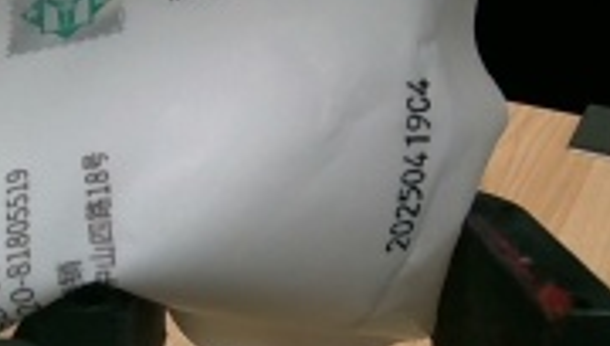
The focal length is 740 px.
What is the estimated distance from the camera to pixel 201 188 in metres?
0.071

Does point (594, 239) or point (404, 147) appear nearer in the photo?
point (404, 147)

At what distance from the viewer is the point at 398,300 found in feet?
0.284

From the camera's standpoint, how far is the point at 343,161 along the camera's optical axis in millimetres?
76

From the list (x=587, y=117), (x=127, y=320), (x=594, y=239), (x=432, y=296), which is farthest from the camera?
(x=587, y=117)

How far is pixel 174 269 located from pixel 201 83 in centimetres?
1.9

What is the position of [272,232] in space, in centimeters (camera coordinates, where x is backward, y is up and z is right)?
(-7.4, -0.6, -0.3)

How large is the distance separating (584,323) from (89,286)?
47 millimetres

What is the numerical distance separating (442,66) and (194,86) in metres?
0.027

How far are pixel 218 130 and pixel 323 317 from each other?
26mm

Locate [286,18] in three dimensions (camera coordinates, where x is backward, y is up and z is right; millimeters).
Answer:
(-76, 16, -2)

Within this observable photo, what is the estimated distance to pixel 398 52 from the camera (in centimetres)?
7.7

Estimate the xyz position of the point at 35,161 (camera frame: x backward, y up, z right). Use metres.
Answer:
(-0.071, 0.001, -0.027)

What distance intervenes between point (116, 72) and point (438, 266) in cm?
4.3

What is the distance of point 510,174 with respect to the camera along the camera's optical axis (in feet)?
1.132

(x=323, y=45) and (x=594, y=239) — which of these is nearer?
(x=323, y=45)

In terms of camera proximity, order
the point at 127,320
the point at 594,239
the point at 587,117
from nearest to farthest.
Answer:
the point at 127,320 → the point at 594,239 → the point at 587,117

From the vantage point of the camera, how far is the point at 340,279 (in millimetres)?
81

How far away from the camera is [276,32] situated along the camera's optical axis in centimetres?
7.5

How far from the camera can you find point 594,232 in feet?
1.016

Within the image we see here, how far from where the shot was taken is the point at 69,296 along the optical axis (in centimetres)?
7.0

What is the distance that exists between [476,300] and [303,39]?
0.113ft

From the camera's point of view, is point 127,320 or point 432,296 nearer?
point 127,320
